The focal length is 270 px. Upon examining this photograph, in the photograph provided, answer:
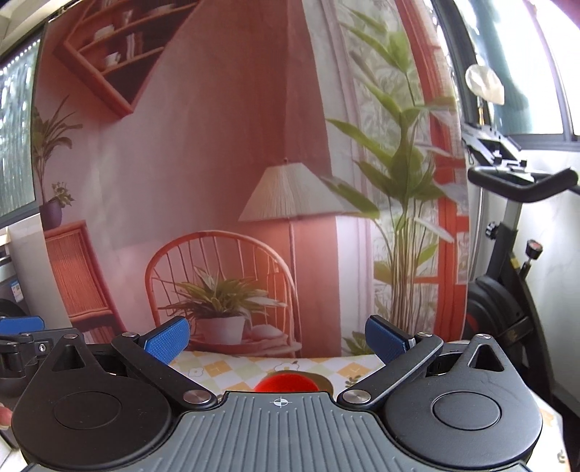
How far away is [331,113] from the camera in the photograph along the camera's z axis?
56.2 centimetres

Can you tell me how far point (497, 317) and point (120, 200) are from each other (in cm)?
111.8

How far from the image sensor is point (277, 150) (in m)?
0.584

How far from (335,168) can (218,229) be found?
1.021 ft

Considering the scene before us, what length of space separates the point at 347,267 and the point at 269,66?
1.749 ft

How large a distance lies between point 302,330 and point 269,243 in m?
0.270

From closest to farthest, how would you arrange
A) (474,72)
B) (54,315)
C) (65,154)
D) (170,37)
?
(170,37) → (65,154) → (474,72) → (54,315)

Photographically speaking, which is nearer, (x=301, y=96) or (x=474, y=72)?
(x=301, y=96)

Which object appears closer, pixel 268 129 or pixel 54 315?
pixel 268 129

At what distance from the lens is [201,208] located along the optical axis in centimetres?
62.1

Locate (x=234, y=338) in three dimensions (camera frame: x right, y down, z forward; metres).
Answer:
(-0.123, 0.242, 0.745)

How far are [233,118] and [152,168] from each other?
9.08 inches

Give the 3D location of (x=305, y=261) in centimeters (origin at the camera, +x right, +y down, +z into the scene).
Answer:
(6.9, 2.1, 66.8)

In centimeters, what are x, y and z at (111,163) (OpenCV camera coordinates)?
(-42.9, -23.2, 57.8)

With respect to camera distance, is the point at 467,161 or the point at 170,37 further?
the point at 467,161

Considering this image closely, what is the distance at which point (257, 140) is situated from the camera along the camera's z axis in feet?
1.893

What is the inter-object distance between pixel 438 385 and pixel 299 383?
17.23 inches

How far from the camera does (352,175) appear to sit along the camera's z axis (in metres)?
0.604

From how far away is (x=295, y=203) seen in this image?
0.620 metres

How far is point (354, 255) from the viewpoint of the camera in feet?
2.173

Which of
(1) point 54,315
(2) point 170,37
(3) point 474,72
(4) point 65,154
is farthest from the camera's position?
(1) point 54,315

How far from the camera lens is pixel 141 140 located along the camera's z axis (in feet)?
1.861

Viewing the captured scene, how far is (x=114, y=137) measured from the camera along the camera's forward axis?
559 millimetres
